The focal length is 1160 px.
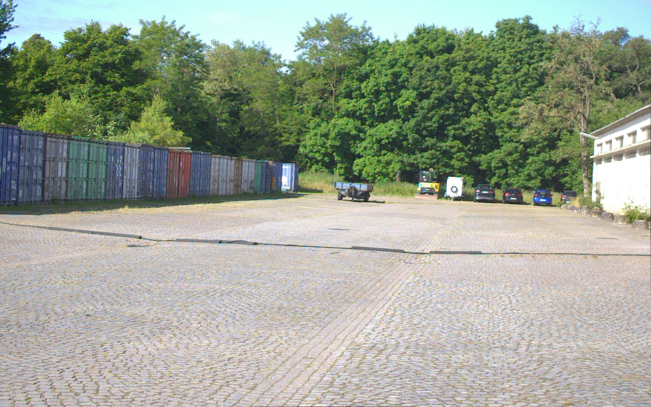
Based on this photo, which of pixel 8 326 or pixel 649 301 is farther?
pixel 649 301

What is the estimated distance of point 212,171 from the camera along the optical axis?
6614 centimetres

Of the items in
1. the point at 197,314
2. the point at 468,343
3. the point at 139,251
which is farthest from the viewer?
the point at 139,251

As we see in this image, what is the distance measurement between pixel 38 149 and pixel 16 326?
29.8 metres

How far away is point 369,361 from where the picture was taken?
9999 millimetres

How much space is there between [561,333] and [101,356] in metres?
5.25

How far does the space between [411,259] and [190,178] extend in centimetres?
3738

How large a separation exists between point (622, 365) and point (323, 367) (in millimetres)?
2595

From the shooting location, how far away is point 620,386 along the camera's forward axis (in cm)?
896

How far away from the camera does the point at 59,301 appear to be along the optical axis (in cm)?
1280

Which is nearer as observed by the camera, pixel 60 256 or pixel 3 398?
pixel 3 398

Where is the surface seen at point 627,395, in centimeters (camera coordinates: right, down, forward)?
(223, 142, 851)

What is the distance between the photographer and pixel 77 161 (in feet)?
142

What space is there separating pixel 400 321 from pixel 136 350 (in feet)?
13.5

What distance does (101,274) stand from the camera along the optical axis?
54.2ft

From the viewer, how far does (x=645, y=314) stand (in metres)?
14.3

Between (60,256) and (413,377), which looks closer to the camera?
(413,377)

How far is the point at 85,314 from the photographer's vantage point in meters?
11.8

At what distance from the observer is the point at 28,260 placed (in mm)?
19116

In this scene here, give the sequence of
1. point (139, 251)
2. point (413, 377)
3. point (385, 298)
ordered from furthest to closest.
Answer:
1. point (139, 251)
2. point (385, 298)
3. point (413, 377)

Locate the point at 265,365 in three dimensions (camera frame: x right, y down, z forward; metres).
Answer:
(-0.47, 1.36, 9.55)

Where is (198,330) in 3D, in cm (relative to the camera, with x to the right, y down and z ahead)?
(-120, 125, 1121)

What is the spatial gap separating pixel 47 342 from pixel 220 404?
2628mm
